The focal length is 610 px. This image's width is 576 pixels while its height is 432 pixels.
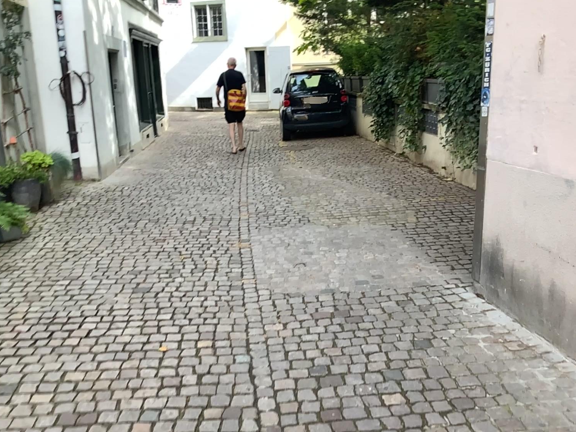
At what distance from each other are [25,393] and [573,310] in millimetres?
2654

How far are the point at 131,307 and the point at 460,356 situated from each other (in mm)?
2080

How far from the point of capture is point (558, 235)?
304cm

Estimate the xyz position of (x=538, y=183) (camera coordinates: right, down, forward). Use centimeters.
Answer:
(130, -17, 320)

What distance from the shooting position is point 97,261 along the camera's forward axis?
4.94 metres

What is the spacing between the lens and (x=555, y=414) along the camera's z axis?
8.47 feet

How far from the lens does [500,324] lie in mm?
3472

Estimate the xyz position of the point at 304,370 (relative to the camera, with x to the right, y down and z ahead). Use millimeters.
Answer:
(85, 784, 3090)

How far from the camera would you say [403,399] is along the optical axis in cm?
277

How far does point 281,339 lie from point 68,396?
1179 mm

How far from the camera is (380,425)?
2583mm

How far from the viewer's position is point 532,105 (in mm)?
3208

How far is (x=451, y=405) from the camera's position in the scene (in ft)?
8.85

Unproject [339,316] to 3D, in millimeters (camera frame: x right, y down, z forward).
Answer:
(315, 612, 3740)

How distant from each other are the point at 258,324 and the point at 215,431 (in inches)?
44.5

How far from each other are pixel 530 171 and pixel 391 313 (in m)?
1.15

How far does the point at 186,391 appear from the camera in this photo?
9.55ft
